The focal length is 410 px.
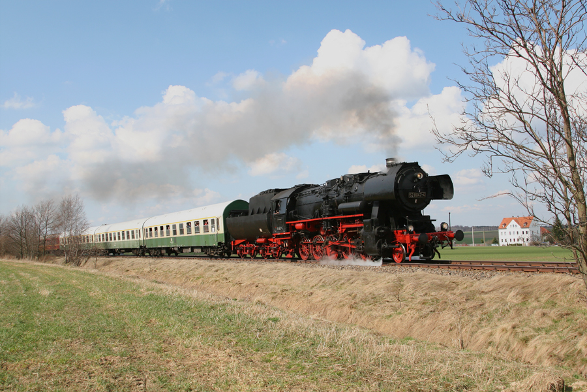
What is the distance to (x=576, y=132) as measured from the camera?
5816mm

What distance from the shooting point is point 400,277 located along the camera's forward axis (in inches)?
458

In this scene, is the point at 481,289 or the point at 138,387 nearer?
the point at 138,387

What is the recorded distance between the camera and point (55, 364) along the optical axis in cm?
562

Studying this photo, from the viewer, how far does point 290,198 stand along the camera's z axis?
2136 centimetres

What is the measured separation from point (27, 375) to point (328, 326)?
5.22 meters

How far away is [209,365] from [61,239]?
37.5 meters

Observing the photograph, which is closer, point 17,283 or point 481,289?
point 481,289

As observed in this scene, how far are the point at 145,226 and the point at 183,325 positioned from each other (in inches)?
1210

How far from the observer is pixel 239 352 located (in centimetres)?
611

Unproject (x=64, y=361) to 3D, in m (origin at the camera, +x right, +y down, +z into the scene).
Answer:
(-3.20, 2.31, 5.70)

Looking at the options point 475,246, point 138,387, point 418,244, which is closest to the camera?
point 138,387

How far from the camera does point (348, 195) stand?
17.4m

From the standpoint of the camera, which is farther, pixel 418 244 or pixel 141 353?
pixel 418 244

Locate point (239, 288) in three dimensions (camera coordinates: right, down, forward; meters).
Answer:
(-2.15, 3.69, 16.31)

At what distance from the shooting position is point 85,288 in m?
13.7

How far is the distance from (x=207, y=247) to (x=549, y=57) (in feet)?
85.4

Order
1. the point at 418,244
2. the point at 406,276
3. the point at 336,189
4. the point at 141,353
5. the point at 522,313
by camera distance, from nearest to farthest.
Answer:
the point at 141,353 → the point at 522,313 → the point at 406,276 → the point at 418,244 → the point at 336,189

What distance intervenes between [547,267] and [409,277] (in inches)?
175

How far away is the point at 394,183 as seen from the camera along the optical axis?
49.8ft

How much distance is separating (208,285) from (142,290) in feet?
17.9

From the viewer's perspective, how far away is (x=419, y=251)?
1596 cm

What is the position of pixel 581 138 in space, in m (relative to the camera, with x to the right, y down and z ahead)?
(4.01, -0.80, 5.68)
